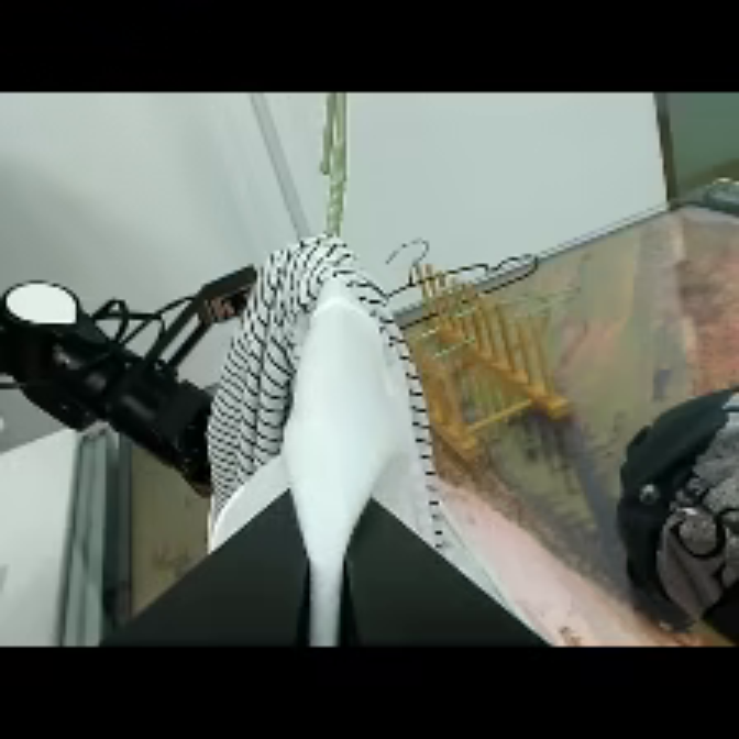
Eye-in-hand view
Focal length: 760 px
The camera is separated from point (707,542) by 55.8 cm.
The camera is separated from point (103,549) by 83.4 cm.
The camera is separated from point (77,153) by 104.7 cm.
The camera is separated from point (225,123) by 106.6 cm.
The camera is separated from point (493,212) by 118.1 cm.
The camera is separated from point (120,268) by 112.9 cm.
